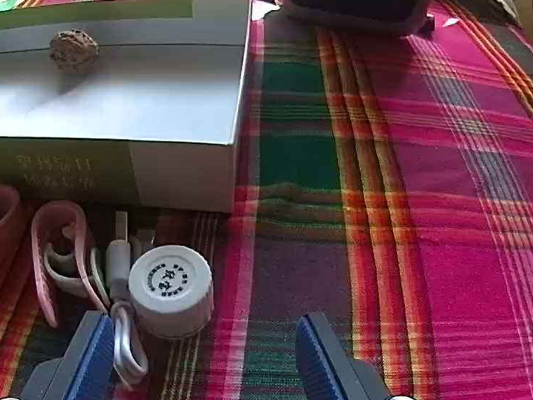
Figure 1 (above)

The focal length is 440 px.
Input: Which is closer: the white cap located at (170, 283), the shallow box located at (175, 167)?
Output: Pretty sure it's the white cap.
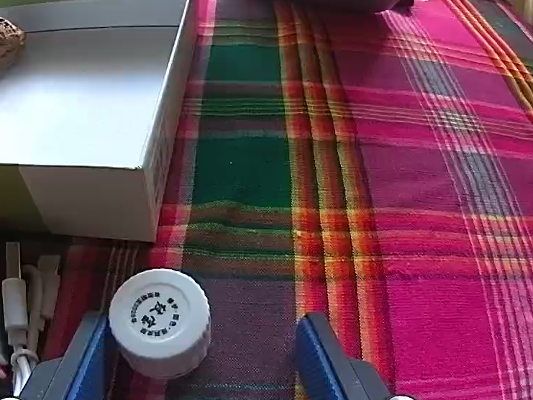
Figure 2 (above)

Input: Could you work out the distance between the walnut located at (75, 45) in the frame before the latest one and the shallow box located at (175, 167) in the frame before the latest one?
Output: About 130 mm.
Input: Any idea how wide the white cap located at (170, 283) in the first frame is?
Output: 26 mm wide.
